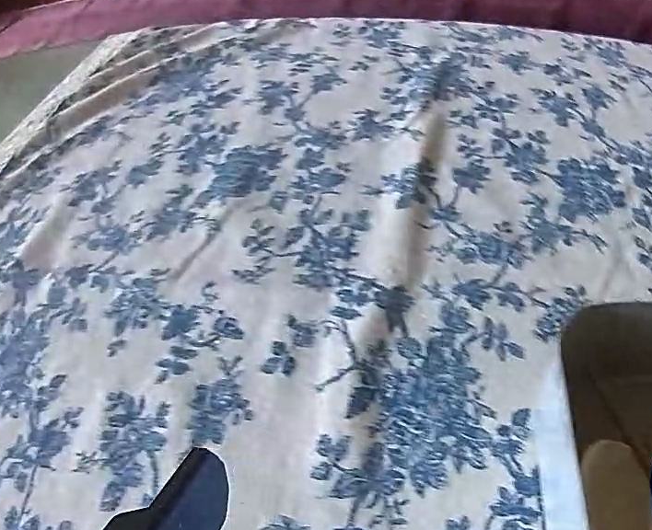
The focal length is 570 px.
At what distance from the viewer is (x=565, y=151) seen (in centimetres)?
36.7

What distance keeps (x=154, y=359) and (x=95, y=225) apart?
12.5 centimetres

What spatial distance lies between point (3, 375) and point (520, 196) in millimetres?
323

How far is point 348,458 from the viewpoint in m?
0.224

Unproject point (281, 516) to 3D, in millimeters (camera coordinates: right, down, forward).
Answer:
(-21, 99, 210)

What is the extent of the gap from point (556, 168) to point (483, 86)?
122 mm

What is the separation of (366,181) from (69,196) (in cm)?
21.4

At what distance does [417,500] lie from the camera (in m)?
0.209

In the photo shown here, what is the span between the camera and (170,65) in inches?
20.10

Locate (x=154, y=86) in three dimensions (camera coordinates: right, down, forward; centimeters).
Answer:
(-16.2, -16.2, 48.6)

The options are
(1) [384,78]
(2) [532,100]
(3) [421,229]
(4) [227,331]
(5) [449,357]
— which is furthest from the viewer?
(1) [384,78]

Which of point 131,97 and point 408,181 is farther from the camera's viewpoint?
point 131,97

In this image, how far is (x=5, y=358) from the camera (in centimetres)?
28.1

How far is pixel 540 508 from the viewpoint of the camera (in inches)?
7.81

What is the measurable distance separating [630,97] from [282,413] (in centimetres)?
39.2

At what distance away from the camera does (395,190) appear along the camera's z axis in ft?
1.135

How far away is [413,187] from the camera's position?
0.344 metres

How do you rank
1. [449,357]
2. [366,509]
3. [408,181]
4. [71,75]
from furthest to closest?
[71,75] → [408,181] → [449,357] → [366,509]

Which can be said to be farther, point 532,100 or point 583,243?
point 532,100

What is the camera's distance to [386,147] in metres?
0.382

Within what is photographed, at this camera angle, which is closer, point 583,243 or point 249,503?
point 249,503

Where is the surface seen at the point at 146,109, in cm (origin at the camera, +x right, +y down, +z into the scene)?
(-15.6, -13.1, 45.6)

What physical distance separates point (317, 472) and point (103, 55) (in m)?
0.523
